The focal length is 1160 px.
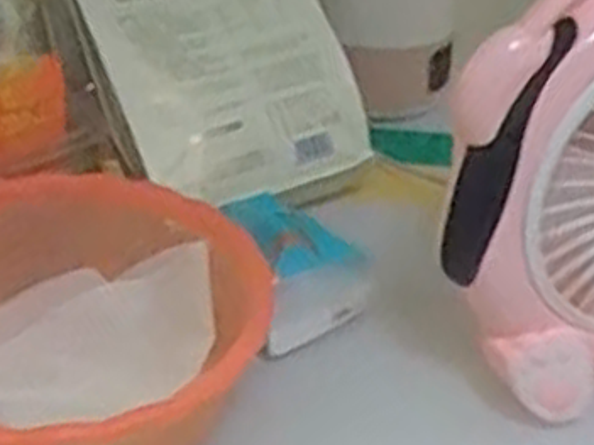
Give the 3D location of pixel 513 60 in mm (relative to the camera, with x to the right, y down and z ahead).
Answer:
(113, -85, 610)

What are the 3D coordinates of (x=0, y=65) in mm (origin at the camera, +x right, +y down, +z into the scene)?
(-207, -110, 807)

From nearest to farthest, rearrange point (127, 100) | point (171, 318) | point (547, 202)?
point (547, 202) < point (171, 318) < point (127, 100)

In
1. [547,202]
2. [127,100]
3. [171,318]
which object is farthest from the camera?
[127,100]

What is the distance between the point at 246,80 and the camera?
0.866 meters

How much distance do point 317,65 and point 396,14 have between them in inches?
10.69

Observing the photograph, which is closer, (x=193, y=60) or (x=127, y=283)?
(x=127, y=283)

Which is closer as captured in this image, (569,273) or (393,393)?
(569,273)

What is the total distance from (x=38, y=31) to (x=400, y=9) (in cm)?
42.5

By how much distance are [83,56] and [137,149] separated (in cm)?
7.6

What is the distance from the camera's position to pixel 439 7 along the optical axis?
1.155 metres

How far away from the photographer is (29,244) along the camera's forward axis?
749 millimetres

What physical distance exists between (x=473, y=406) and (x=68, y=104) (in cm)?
34.7

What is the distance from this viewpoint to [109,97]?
82.9cm

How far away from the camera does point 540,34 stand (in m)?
0.612

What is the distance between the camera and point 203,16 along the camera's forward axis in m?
0.874

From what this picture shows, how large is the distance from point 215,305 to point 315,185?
20.0cm

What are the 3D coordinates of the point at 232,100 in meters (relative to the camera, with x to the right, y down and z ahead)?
(-0.048, -0.090, 0.857)

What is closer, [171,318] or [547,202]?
[547,202]

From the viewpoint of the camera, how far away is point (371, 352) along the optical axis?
0.769 m

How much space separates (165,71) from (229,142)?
7.0 centimetres

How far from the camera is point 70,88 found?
80.5cm

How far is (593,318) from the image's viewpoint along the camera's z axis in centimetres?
69.4
